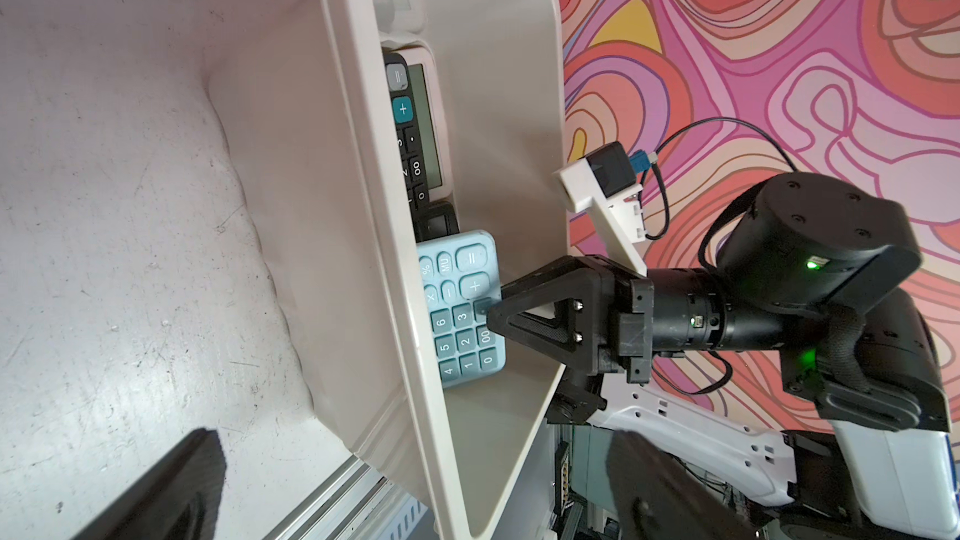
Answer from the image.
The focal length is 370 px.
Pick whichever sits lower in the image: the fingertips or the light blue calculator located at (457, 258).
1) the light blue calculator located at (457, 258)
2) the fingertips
2)
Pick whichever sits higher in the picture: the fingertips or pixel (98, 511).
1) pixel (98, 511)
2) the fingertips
2)
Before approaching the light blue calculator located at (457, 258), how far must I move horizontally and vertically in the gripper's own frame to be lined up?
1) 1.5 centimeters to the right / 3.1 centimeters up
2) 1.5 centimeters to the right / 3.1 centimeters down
2)
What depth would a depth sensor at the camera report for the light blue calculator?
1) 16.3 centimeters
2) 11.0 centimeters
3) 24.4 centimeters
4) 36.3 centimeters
3)
